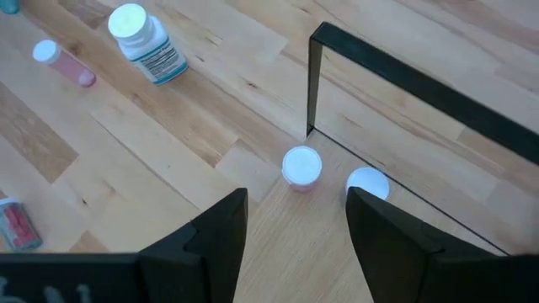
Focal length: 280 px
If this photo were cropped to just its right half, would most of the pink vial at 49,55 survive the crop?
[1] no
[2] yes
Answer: [1] no
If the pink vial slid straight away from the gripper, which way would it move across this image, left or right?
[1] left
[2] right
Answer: [1] left
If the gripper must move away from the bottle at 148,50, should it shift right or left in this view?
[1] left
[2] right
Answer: [2] right
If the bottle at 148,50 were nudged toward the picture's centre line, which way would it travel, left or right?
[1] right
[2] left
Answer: [1] right
